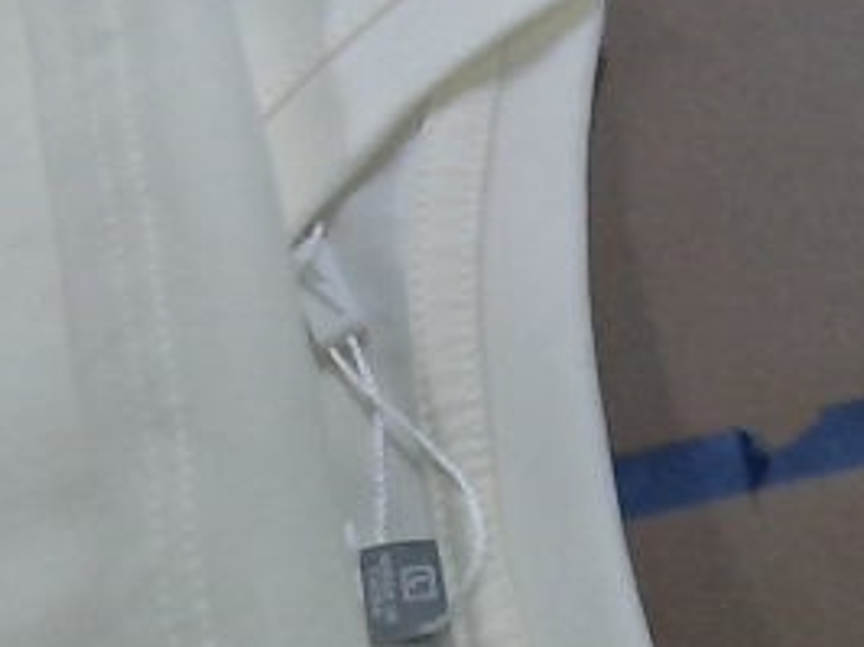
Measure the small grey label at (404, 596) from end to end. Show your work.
Actual size ≈ 1.4 cm
Edge pixels: (404, 541), (404, 645)
Size in the image = 645 - 541 = 104 px
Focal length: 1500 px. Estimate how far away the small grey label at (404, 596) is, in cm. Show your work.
Distance from the camera = focal length × actual size / size in the image = 1500 × 1.4 / 104 = 20.2 cm
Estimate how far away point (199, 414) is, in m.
0.209
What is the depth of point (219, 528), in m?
0.203
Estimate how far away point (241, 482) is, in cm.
20.6
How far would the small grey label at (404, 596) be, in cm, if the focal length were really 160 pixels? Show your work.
Distance from the camera = focal length × actual size / size in the image = 160 × 1.4 / 104 = 2.2 cm
